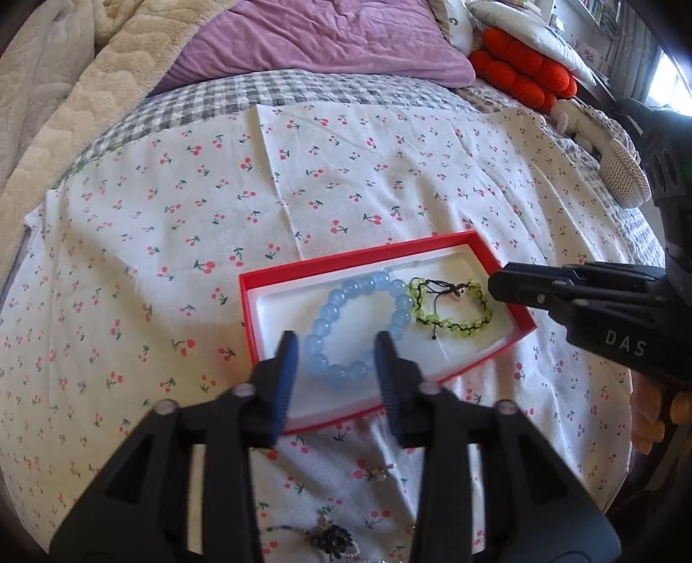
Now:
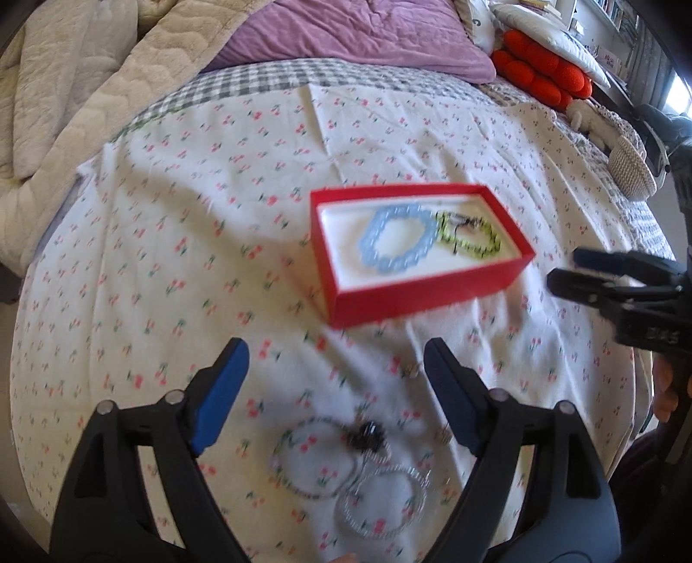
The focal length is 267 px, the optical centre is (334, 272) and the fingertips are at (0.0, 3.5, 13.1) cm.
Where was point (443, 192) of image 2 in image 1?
[420, 248]
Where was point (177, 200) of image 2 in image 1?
[108, 270]
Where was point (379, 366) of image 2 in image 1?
[341, 471]
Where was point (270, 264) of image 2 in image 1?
[203, 365]
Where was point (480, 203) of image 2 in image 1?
[468, 255]
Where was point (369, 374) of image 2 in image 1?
[330, 480]
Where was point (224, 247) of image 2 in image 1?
[155, 337]
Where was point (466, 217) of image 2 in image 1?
[450, 284]
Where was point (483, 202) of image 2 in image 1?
[471, 254]
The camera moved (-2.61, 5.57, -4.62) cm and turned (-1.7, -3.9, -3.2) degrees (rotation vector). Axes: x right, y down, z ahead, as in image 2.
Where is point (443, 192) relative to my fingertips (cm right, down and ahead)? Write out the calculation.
Match in image 1: (420, 248)
Lens distortion: too large to triangulate
Depth by eye ≈ 22.3 cm
Right of the camera ≈ 10.0 cm
Down from the camera ≈ -7.4 cm
Offset = (right, down, depth) - fingertips = (10.0, -7.4, 22.3) - (0.0, 3.5, 13.1) = (10.0, -10.9, 9.2) cm
Is that point where the fingertips would close? no
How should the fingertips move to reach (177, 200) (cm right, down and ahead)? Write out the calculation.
Match in image 1: (108, 270)
Lens distortion: too large to triangulate
Depth by eye ≈ 23.2 cm
Right of the camera ≈ -16.1 cm
Down from the camera ≈ -7.4 cm
Offset = (right, down, depth) - fingertips = (-16.1, -7.4, 23.2) - (0.0, 3.5, 13.1) = (-16.1, -10.9, 10.1) cm
Is that point where the fingertips would close? no
